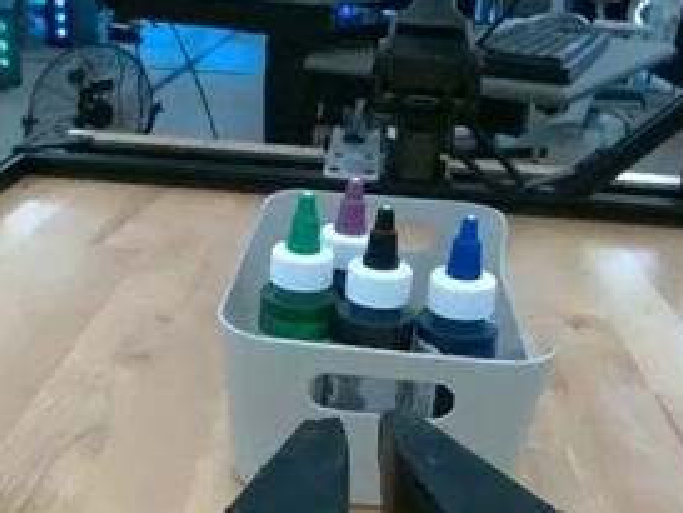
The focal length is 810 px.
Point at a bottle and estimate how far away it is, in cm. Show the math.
Location: (293, 296)
Edges: (270, 262), (332, 271)
Size in pixels = sqrt((332 - 270)**2 + (271 - 262)**2) = 63 px
Actual size ~ 2.7 cm
Depth = focal length * actual size / size in pixels = 810 * 2.7 / 63 = 34.7 cm
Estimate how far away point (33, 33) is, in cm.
489.5
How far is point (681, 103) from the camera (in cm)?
72.1
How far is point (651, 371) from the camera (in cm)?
47.9
